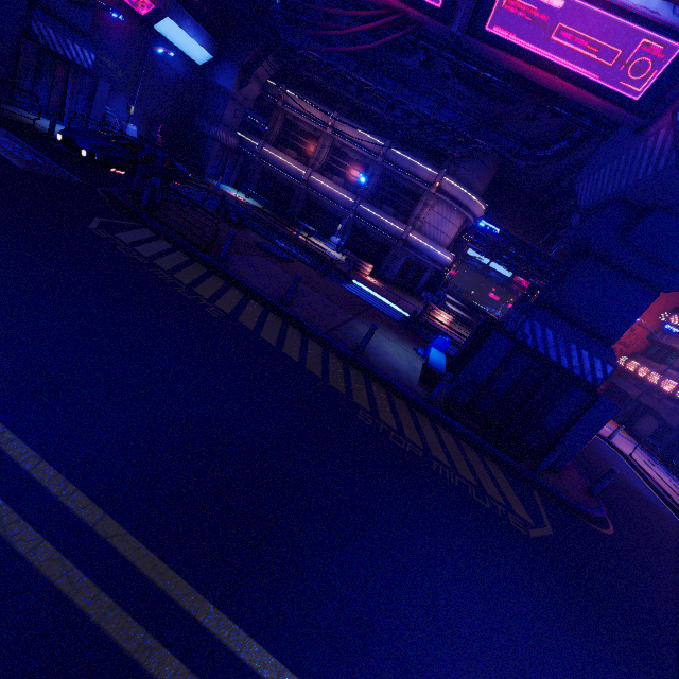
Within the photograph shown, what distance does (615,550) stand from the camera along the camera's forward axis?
8.64 metres

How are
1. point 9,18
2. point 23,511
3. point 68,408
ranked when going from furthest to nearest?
point 9,18 > point 68,408 > point 23,511

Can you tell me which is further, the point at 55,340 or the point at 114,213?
the point at 114,213

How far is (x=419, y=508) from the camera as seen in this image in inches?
241

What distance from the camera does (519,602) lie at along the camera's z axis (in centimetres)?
541

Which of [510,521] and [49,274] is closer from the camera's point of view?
[49,274]

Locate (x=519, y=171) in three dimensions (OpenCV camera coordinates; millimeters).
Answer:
(14608, -13660, 27578)

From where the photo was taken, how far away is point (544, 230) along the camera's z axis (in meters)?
31.1

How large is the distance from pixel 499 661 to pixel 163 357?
263 inches

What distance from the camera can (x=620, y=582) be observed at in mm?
7414

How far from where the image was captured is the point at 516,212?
32.3 meters

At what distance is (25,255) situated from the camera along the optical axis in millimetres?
6613

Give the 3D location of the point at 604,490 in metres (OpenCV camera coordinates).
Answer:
(9.44, 5.39, 12.10)

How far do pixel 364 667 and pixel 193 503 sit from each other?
253 centimetres

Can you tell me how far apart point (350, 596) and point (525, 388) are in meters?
8.60

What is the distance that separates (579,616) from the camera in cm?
583

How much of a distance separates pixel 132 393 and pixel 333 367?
5.23 metres

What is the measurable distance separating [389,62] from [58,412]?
2239 cm

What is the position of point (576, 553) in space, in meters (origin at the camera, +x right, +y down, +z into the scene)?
(5.27, 4.75, 7.55)

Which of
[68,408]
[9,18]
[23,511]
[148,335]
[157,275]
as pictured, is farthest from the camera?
[9,18]

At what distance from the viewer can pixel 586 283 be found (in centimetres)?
1011

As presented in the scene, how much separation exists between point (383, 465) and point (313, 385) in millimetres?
2398

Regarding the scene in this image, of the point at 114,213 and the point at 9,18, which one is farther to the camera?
the point at 9,18
